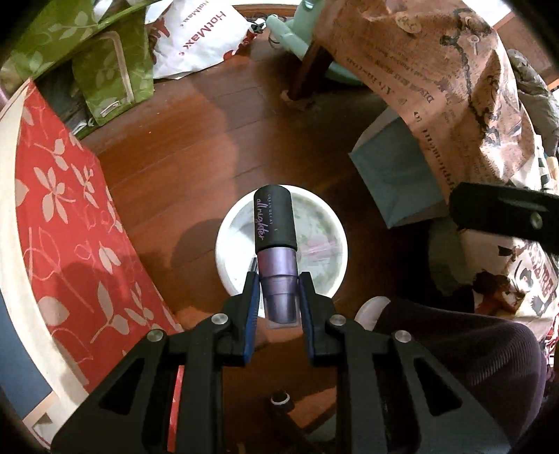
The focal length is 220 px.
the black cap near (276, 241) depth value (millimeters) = 120
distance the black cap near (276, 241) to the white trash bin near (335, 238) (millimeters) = 214
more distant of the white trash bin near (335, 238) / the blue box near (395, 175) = blue box
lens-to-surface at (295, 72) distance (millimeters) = 582
